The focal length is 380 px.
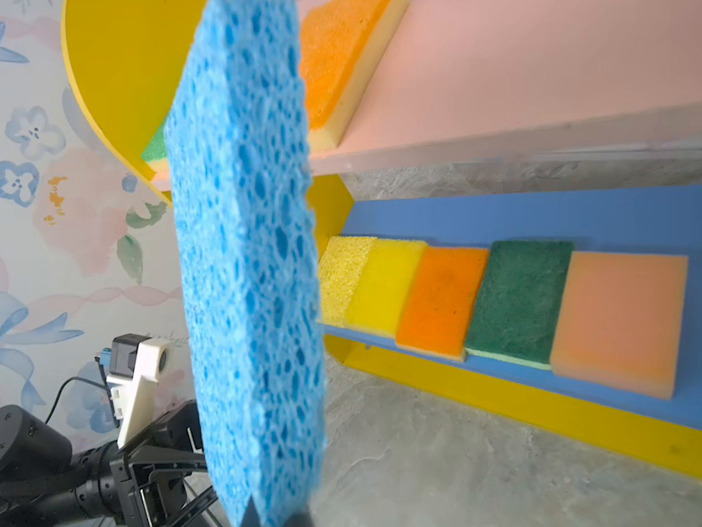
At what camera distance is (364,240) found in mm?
522

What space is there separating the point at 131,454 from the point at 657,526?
1.530 feet

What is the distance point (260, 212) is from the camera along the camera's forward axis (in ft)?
0.213

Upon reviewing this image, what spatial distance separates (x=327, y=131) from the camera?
20.9 cm

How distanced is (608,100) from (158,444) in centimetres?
35.8

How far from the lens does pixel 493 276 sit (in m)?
0.413

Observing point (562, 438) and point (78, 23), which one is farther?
point (562, 438)

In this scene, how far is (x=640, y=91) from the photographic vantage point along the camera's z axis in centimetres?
15.0

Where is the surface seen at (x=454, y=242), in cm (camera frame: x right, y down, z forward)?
(11.3, -2.1, 47.8)

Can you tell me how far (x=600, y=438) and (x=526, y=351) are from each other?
0.159 meters

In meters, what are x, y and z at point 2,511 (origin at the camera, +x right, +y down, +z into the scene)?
(-0.277, 0.186, 0.248)

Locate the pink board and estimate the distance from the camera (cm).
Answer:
[589,37], 17.4 cm

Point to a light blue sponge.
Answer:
(250, 246)

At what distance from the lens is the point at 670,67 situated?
0.493 feet

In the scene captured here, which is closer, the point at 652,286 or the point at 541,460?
the point at 652,286

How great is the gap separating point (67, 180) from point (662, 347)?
2.363ft

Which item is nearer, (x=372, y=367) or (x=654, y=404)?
(x=654, y=404)

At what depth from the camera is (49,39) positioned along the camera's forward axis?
19.87 inches

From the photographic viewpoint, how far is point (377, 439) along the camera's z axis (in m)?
0.534
